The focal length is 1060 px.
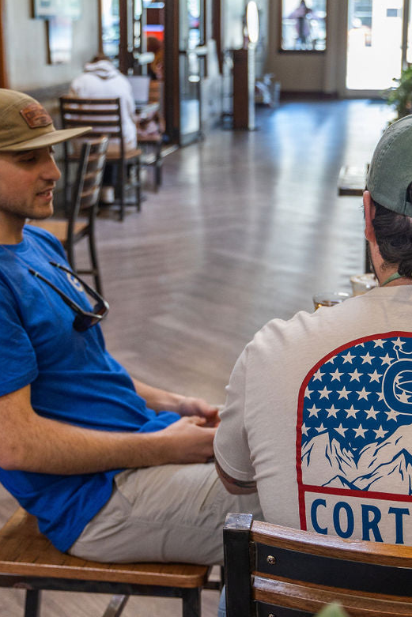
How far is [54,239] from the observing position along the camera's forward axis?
241 centimetres

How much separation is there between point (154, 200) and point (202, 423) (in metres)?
7.34

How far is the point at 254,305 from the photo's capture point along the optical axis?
5.76 m

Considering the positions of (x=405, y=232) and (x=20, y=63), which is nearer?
(x=405, y=232)

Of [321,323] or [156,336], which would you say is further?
[156,336]

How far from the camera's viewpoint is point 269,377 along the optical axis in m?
1.37

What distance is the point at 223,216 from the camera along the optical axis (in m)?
8.56

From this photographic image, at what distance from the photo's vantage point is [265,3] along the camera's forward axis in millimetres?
20952

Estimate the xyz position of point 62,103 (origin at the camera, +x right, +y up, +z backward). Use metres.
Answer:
(-1.14, 1.63, -8.47)

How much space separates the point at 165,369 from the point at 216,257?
245 centimetres

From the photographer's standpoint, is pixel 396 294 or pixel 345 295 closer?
pixel 396 294

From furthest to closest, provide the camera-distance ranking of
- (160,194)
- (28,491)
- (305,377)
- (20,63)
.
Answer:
(160,194), (20,63), (28,491), (305,377)

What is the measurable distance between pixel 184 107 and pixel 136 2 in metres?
2.18

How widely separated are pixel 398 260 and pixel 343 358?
0.20 meters

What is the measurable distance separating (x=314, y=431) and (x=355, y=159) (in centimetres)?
1087

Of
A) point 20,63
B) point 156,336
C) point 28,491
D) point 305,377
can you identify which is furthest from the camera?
point 20,63

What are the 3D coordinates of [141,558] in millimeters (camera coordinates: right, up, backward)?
(-122, -479, -2047)

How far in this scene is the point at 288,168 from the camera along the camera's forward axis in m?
11.3

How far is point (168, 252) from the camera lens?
7222 mm

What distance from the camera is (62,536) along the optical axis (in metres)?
2.05

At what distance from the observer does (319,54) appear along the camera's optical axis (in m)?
21.3

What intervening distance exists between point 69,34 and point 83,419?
759 centimetres

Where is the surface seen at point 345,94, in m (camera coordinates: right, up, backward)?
(2.85, 4.37, -21.41)
